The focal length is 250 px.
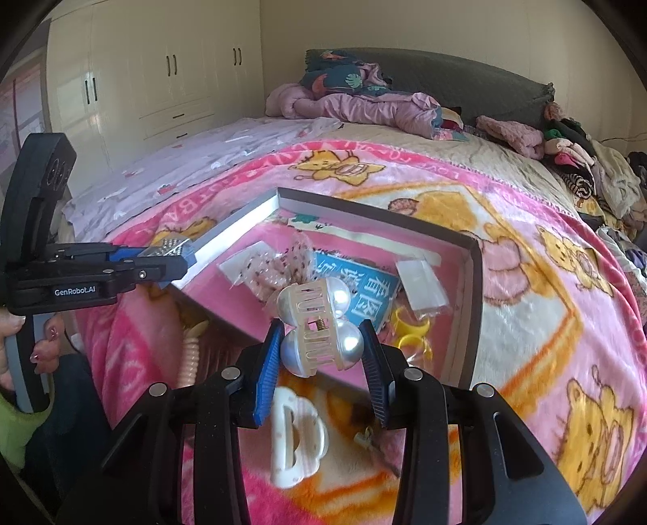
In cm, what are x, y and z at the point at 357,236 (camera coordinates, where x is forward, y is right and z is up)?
(32.7, 4.8, 3.8)

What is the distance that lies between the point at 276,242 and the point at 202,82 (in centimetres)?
244.2

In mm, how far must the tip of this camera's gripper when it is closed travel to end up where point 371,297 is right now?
125

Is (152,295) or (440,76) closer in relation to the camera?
(152,295)

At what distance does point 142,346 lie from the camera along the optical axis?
203 millimetres

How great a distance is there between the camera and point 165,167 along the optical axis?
68.7 centimetres

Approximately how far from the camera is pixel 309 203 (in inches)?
14.22

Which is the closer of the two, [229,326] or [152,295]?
[229,326]

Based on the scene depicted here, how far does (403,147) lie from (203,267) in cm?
79.8

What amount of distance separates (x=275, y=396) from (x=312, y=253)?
0.453 feet

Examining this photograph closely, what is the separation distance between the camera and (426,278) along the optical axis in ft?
0.785

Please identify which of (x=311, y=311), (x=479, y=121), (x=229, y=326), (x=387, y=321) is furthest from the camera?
(x=479, y=121)

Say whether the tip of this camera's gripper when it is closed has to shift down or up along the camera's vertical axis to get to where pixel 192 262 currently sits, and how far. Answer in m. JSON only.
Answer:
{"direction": "up", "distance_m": 0.039}

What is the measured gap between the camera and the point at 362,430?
0.512 feet

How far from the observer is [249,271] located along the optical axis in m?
0.216

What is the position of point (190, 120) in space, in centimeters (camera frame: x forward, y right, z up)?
(182.1, -124.4, 137.7)

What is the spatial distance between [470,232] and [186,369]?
1.396 ft

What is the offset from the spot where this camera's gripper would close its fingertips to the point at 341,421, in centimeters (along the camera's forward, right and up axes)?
(3.5, 1.5, -8.3)

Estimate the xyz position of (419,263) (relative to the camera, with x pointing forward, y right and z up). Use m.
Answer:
(0.260, 0.108, 0.003)

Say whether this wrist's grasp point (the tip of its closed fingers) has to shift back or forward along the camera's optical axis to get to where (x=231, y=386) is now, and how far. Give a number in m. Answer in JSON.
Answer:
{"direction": "back", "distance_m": 0.062}

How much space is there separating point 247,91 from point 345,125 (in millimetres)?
1879

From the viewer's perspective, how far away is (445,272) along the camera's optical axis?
0.898ft

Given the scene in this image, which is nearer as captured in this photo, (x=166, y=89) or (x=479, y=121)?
(x=479, y=121)

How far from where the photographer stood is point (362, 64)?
1.200 m

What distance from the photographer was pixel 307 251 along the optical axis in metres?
0.245

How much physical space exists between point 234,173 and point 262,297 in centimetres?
43.5

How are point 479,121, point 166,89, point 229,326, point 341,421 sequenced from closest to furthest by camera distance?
point 341,421, point 229,326, point 479,121, point 166,89
